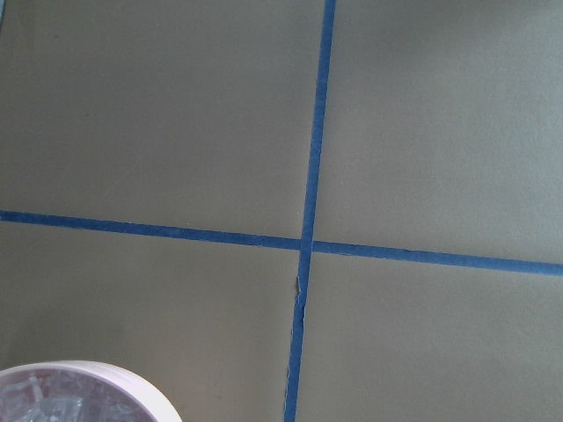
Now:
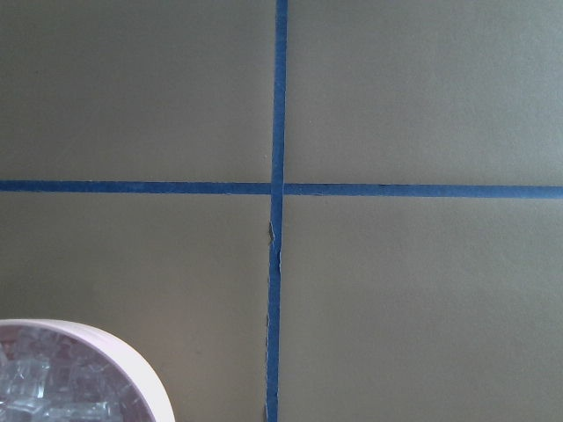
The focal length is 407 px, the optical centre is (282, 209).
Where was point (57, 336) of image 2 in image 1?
[90, 379]
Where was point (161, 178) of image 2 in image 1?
[197, 225]
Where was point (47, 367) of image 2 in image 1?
[80, 405]
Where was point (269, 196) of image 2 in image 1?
[298, 252]
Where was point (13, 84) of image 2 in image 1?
[64, 125]
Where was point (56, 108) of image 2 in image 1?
[103, 151]
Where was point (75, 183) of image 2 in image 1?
[114, 223]
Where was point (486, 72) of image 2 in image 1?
[512, 151]
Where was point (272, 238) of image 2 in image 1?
[298, 292]
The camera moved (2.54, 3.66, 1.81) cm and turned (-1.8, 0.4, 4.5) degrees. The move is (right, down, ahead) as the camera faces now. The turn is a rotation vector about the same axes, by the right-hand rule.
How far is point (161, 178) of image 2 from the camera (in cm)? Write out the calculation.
Match in image 1: (197, 225)
Lens distortion: small
With the camera's turn undone = (197, 225) rotated by (1.8, -0.4, -4.5) degrees = (195, 219)
Shift in y = 219 - 178 = 41 px
Pixels from centre = 219 - 209 = 10 px
Depth = (focal length * move down - pixels from centre * move ahead) / shift = (407 * 3.66 - 10 * 1.81) / 41 = (1489.62 - 18.1) / 41 = 1471.52 / 41 = 35.9 cm
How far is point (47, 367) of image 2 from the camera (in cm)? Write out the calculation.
Match in image 1: (80, 405)
Lens distortion: small
With the camera's turn undone = (80, 405) rotated by (1.8, -0.4, -4.5) degrees = (95, 405)
Shift in x = 95 - 47 = 48 px
Pixels from centre = 95 - 282 = -187 px
Depth = (focal length * move right - pixels from centre * move ahead) / shift = (407 * 2.54 - (-187) * 1.81) / 48 = (1033.78 - (-338.47)) / 48 = 1372.25 / 48 = 28.6 cm
